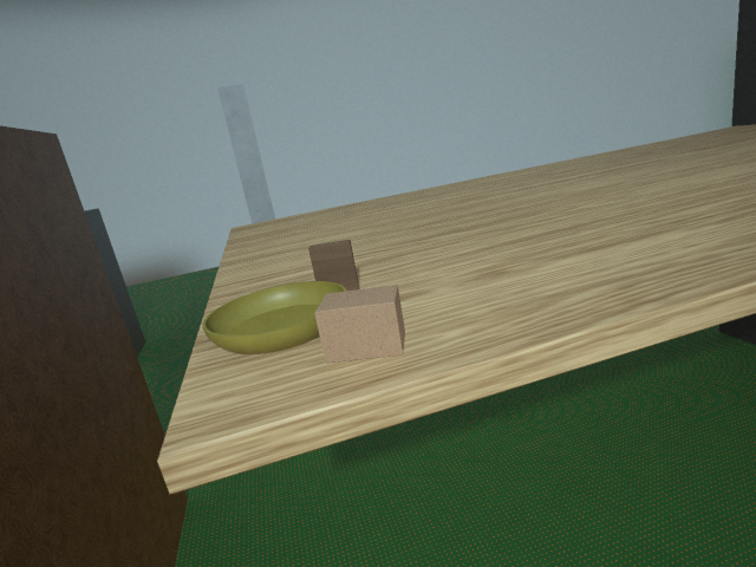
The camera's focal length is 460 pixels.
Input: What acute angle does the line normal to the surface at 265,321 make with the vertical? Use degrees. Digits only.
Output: 0
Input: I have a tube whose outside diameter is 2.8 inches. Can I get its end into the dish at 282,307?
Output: Yes
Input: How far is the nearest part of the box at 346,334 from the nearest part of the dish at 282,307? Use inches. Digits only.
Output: 0.3
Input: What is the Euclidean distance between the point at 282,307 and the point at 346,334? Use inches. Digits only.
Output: 7.1
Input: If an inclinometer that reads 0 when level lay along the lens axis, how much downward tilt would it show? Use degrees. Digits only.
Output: 17
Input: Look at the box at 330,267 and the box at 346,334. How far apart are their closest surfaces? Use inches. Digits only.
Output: 5.2
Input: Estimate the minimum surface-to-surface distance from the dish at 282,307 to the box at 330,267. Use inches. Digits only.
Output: 0.5
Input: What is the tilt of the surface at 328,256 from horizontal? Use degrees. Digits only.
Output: 90
